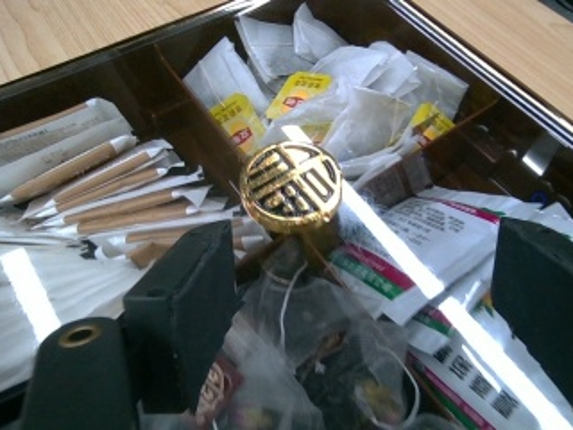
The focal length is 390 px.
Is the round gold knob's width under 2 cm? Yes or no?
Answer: No
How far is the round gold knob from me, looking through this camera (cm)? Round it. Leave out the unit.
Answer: 12
